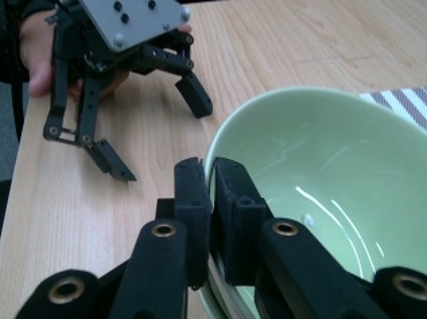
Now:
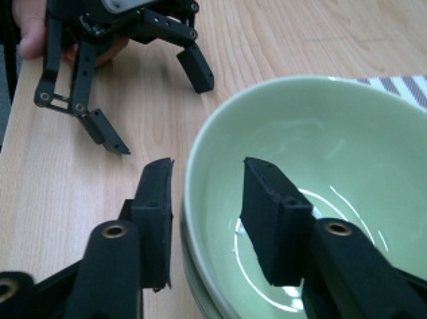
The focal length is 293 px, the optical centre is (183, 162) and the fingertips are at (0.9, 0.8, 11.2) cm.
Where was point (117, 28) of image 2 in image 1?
[119, 63]
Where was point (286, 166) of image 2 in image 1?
[285, 176]
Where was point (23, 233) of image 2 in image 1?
[35, 264]
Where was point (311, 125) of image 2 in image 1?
[307, 137]
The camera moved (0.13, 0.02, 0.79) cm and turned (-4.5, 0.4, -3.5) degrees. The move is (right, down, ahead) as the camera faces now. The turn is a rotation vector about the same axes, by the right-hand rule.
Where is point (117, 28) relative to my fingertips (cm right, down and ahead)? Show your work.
In image 1: (119, 63)
Lens distortion: small
Without the rotation = (119, 63) rotated by (4.5, -0.4, 3.5) degrees = (122, 32)
Parallax in x = 122 - 117 = 5 px, too small to triangulate
Depth by eye ~ 21.3 cm
Right of the camera = (x - centre x) * depth / focal length = (117 - 183) * 21.3 / 293 = -4.8 cm
Down from the camera = (y - centre y) * depth / focal length = (28 - 162) * 21.3 / 293 = -9.7 cm
Offset = (right, down, depth) - fingertips = (-4.8, -9.7, 21.3) - (0.9, 0.8, 11.2) = (-5.7, -10.5, 10.1) cm
Between the fingers? no
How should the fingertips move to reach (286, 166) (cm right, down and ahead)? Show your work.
In image 1: (285, 176)
Lens distortion: small
Without the rotation = (285, 176) rotated by (4.5, -0.4, 3.5) degrees = (282, 159)
Parallax in y = 159 - 166 = -7 px, too small to triangulate
Depth by eye ~ 17.8 cm
Right of the camera = (x - centre x) * depth / focal length = (286 - 183) * 17.8 / 293 = 6.3 cm
Down from the camera = (y - centre y) * depth / focal length = (166 - 162) * 17.8 / 293 = 0.2 cm
Offset = (right, down, depth) - fingertips = (6.3, 0.2, 17.8) - (0.9, 0.8, 11.2) = (5.4, -0.6, 6.6) cm
Between the fingers? no
